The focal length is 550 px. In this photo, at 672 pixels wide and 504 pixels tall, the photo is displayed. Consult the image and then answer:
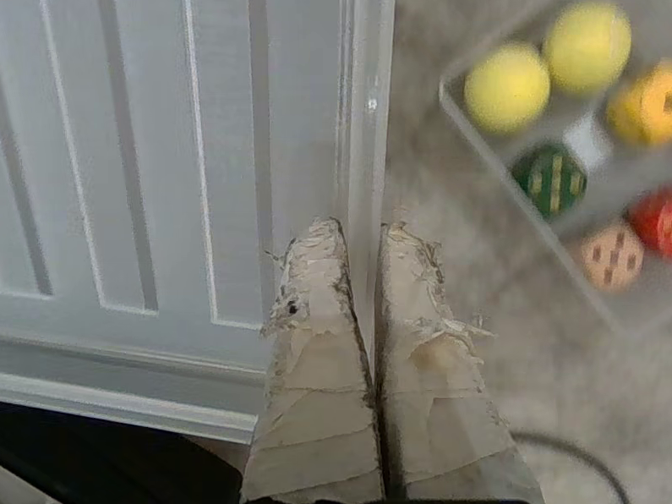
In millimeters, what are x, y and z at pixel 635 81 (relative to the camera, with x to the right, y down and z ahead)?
(244, -139, 459)

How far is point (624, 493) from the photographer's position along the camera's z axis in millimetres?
519

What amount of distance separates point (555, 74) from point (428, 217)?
0.496 feet

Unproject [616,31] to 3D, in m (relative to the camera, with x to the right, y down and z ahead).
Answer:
(0.208, -0.164, 0.419)

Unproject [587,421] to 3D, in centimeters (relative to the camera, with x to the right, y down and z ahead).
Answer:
(23.5, 15.9, 51.1)

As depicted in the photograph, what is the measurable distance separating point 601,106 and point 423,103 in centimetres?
15.0

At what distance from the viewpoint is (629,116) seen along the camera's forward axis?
453 millimetres

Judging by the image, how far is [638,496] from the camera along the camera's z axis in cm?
51.9

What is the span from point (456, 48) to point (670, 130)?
182 mm

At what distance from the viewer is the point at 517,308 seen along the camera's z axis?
19.63 inches

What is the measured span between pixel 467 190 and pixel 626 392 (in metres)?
0.240

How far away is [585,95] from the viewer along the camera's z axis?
1.551 ft

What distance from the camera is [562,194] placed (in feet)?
1.478

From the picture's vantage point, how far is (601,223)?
0.487m

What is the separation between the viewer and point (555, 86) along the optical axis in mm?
473

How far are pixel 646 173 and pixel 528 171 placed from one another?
0.377ft

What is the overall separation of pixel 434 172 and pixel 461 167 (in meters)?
0.024

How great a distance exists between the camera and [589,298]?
494mm
